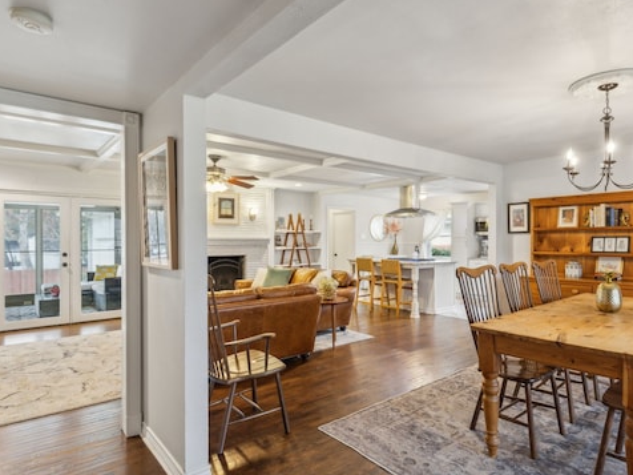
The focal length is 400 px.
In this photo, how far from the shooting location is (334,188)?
8.22 meters

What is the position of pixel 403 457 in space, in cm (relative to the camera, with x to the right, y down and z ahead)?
(53, 132, 237)

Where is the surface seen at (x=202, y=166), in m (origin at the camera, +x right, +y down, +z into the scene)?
(-0.62, -0.39, 2.32)

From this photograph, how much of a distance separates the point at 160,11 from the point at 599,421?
355cm

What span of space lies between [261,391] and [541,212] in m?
3.99

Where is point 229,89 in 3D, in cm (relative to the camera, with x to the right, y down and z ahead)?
(-56, -97, 275)

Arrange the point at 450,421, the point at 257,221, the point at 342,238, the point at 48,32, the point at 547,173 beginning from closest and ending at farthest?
the point at 48,32 < the point at 450,421 < the point at 547,173 < the point at 257,221 < the point at 342,238

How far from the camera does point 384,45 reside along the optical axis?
208 cm

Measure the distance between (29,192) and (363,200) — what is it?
6.21 metres

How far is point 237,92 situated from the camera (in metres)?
2.78

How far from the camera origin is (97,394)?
11.8ft

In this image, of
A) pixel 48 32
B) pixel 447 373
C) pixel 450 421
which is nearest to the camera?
pixel 48 32

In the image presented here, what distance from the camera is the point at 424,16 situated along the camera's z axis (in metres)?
1.79

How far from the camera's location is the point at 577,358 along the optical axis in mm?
1966

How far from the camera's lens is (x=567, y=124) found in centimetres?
340

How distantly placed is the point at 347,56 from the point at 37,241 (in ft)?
19.5

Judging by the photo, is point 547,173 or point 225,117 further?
point 547,173

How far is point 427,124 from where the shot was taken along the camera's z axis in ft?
11.2

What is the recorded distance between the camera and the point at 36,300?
6269 millimetres

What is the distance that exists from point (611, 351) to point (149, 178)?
2712 millimetres

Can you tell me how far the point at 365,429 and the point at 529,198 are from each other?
12.5 ft

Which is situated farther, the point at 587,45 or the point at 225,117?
the point at 225,117

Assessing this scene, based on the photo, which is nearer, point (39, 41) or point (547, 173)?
point (39, 41)
